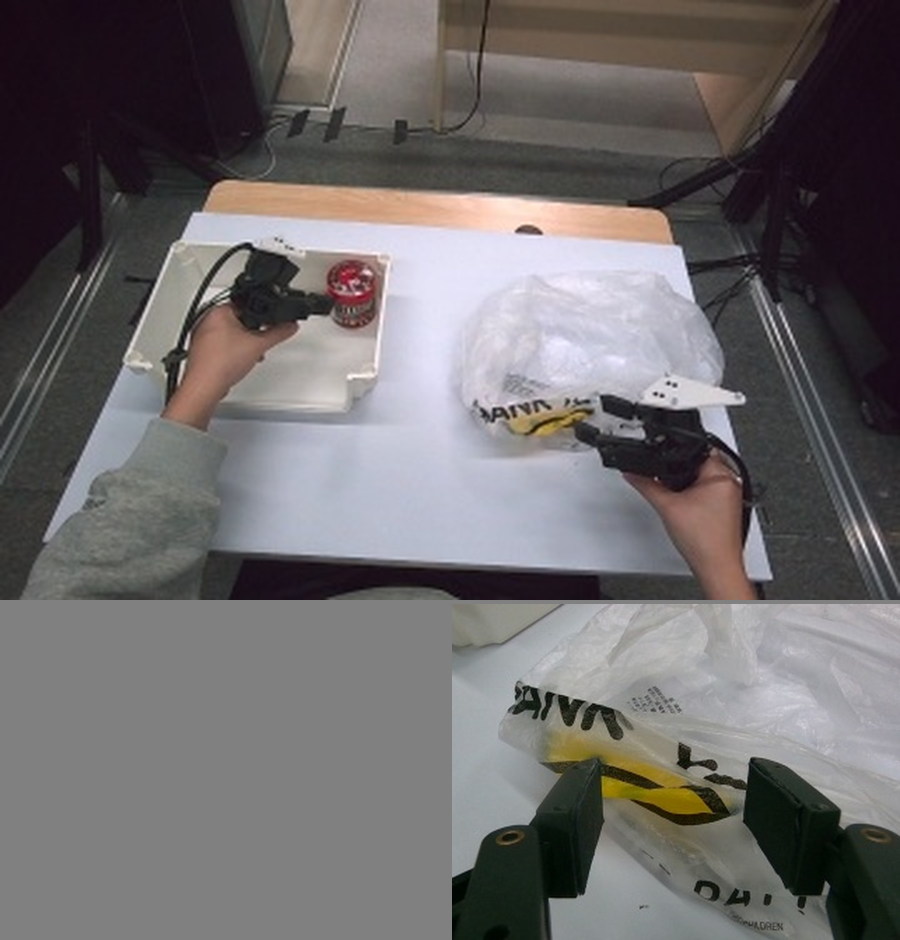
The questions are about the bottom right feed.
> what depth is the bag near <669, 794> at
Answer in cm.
about 13.4 cm
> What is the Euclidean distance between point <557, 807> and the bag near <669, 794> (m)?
about 0.067 m
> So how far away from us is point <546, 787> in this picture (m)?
about 0.193 m
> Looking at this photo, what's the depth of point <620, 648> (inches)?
about 7.1 in
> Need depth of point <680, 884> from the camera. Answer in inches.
about 5.8 in
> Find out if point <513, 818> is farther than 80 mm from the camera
yes
